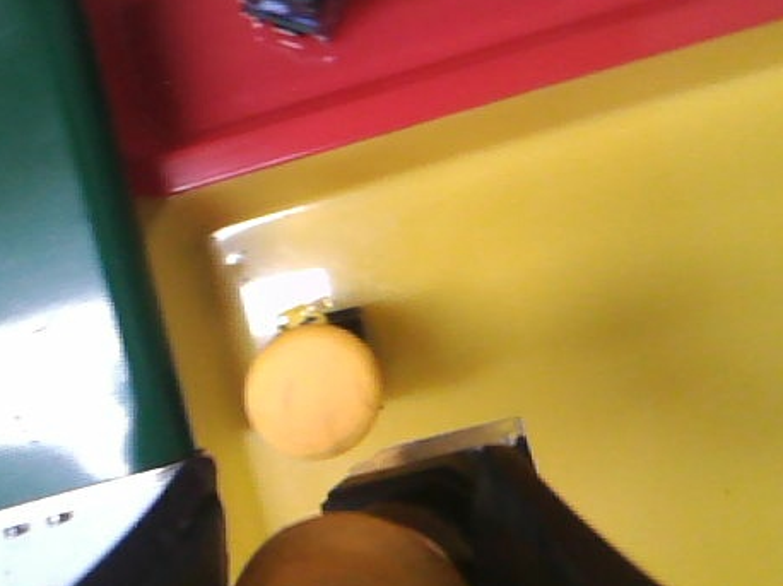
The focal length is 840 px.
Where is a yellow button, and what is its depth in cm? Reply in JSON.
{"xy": [315, 381], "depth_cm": 23.3}
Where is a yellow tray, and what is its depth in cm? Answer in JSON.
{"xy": [633, 258], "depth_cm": 29.7}
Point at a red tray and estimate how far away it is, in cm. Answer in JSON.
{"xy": [486, 0], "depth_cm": 29.8}
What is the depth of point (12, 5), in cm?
24.2
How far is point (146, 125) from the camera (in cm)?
30.3
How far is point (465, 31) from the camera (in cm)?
29.8
